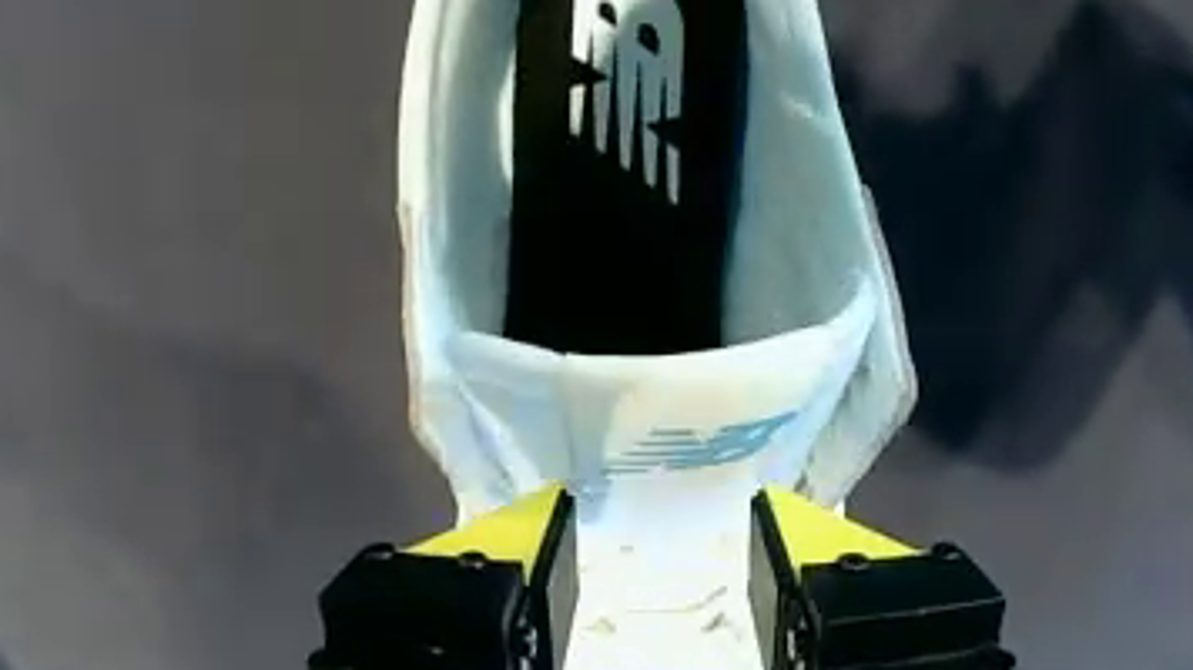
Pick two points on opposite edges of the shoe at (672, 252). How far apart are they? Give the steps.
Real span: about 8.8 cm
Endpoints: (407, 328), (865, 198)
Span in the image = sqrt((865 - 407)^2 + (328 - 198)^2) = 476 px
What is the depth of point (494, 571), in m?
0.084
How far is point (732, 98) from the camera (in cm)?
16.6
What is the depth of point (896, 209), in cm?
22.5
